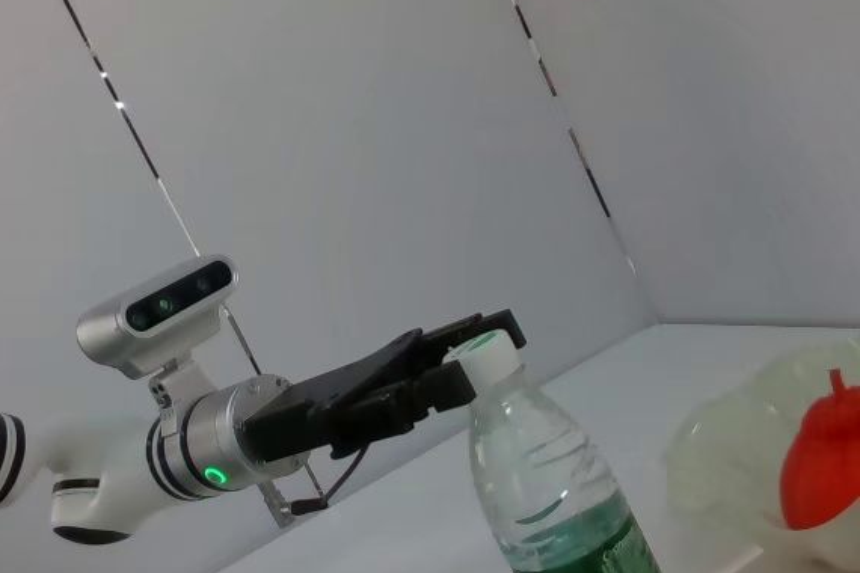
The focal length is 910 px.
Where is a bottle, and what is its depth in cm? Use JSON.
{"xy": [569, 539], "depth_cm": 38.7}
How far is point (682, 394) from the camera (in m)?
0.75
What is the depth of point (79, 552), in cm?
85.5
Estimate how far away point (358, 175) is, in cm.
90.8
